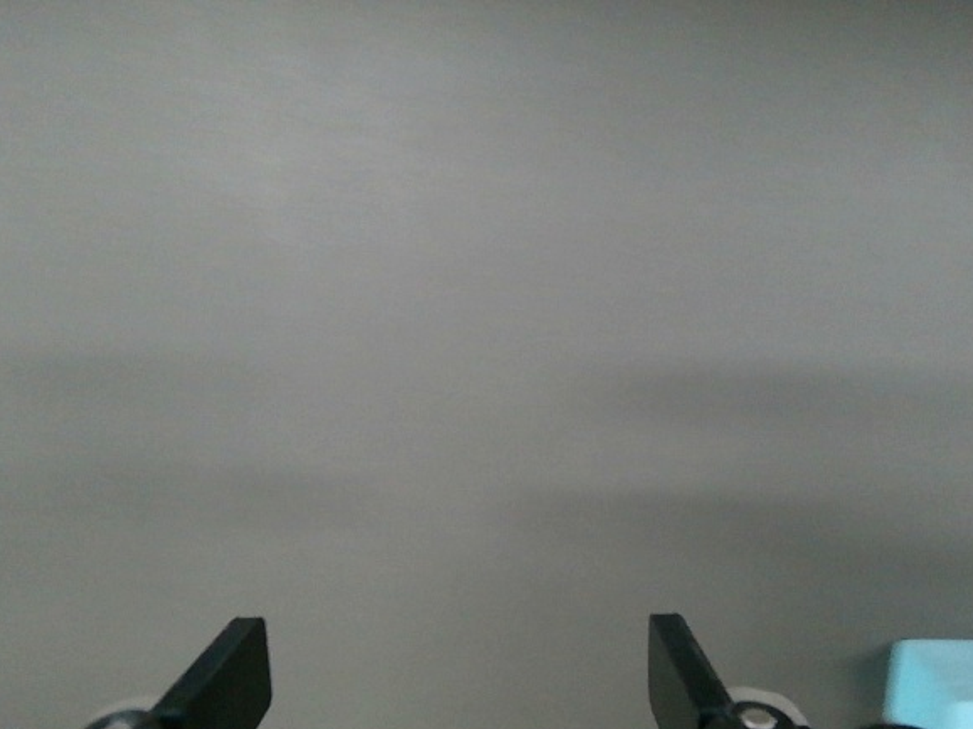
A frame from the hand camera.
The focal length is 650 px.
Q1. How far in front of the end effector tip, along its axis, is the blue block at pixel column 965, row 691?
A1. 8.2 inches ahead.

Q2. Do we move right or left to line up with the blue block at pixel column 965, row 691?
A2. It's right for the blue block at pixel column 965, row 691.

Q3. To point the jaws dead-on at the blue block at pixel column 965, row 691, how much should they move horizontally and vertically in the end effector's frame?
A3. Go 11.1 inches to the right and 4.8 inches down.

